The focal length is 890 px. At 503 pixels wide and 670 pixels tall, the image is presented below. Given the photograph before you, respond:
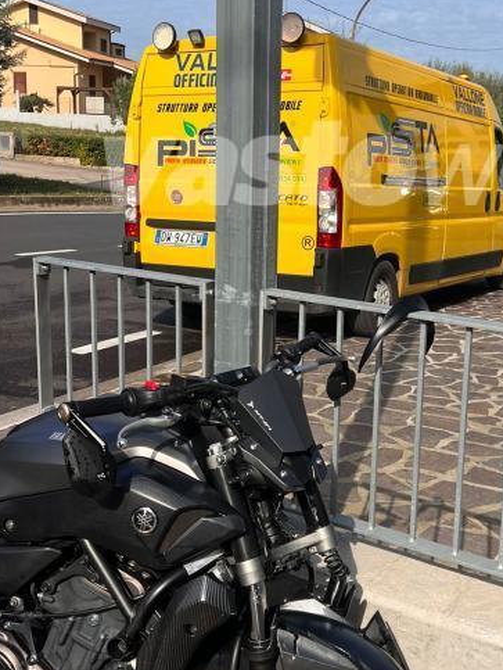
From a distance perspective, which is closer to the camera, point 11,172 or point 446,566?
point 446,566

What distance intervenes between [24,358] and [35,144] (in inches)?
1268

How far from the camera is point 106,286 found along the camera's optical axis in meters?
11.3

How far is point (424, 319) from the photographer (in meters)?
2.88

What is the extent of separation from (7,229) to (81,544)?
51.8ft

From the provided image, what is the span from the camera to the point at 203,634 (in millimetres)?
2133

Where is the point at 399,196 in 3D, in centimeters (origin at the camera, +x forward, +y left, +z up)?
(813, -137, 128)

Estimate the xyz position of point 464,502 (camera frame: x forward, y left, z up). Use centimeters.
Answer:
(434, -105, -82)

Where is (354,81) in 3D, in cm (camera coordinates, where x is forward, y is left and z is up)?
(731, -85, 211)

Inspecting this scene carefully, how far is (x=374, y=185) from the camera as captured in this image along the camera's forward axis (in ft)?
25.3

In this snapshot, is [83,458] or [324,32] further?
[324,32]

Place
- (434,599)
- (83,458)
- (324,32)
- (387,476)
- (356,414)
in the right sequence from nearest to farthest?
(83,458) → (434,599) → (387,476) → (356,414) → (324,32)

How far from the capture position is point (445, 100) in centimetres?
908

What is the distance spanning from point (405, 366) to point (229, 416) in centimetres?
525

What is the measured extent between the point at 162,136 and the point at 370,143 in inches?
74.6

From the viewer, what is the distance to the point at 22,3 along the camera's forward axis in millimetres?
55358

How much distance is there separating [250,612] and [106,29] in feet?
199

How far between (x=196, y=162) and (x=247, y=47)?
4793 millimetres

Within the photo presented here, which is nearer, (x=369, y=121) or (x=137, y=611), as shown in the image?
(x=137, y=611)

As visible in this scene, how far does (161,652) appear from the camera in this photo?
7.08 ft

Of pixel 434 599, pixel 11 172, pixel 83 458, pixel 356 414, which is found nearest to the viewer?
pixel 83 458

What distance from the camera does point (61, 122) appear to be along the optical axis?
47.9 m

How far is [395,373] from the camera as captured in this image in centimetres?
677
